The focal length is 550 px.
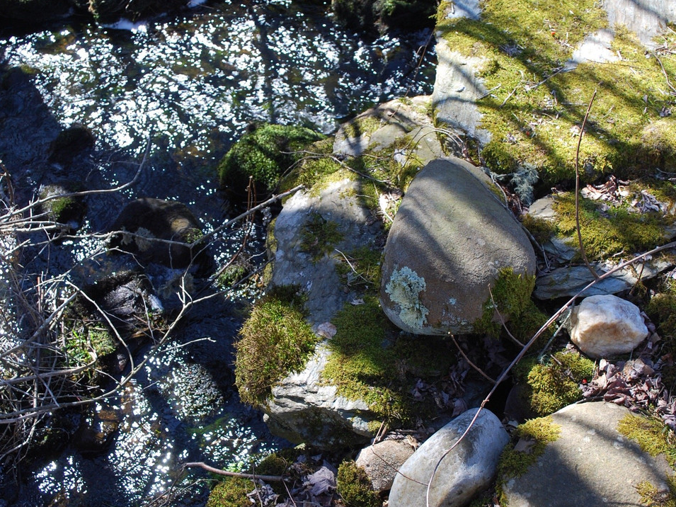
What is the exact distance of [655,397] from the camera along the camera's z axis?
3.39 meters

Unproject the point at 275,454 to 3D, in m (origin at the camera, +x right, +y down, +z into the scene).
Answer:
(-0.51, 1.62, 4.41)

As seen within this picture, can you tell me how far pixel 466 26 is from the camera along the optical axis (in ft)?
18.9

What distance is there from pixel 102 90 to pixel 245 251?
3.57 meters

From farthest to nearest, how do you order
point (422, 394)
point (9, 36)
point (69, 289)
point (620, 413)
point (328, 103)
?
point (9, 36)
point (328, 103)
point (69, 289)
point (422, 394)
point (620, 413)

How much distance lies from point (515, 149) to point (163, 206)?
3.98 metres

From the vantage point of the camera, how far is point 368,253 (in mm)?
4688

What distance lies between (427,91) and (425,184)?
3.59 m

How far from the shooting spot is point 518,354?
374cm

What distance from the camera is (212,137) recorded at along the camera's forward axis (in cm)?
722

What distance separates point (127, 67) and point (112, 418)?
516 cm

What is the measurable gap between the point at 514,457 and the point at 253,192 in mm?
4138

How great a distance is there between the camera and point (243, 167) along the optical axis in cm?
642

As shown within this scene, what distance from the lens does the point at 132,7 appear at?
8721mm

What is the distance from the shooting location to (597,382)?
3.53 meters

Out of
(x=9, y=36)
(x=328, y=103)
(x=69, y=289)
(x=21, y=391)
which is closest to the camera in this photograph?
(x=21, y=391)

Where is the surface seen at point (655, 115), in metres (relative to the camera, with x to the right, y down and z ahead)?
(2.70, -1.17, 4.65)

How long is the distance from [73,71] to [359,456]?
7.09m

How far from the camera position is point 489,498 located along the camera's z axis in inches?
129

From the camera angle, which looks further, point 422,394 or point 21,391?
point 21,391

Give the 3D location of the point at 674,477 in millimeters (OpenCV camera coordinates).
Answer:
(1882, 1254, 3015)

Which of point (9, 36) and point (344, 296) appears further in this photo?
point (9, 36)

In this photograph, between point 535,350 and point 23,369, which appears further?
point 23,369
